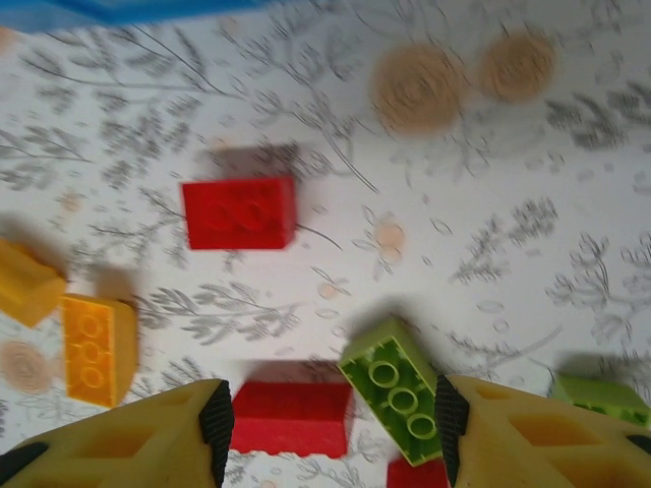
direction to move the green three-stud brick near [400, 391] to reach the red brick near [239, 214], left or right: left
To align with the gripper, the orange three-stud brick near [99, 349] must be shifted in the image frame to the right.
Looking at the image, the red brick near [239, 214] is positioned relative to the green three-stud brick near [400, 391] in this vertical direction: up.
